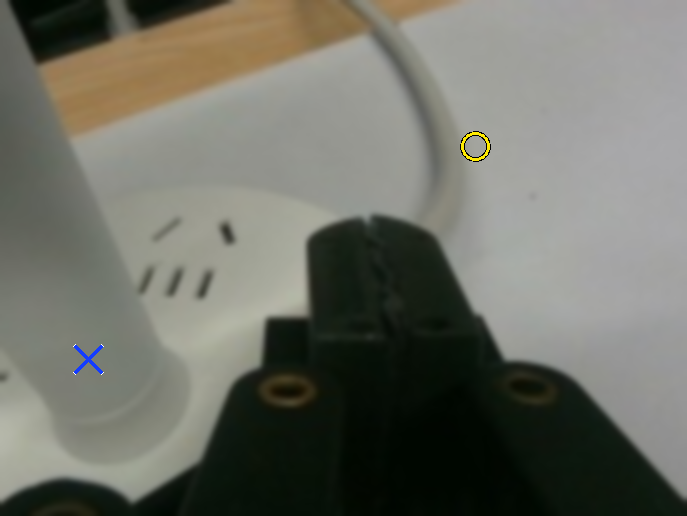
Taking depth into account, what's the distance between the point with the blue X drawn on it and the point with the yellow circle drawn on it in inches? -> 5.5 inches
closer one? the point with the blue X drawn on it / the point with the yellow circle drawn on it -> the point with the blue X drawn on it
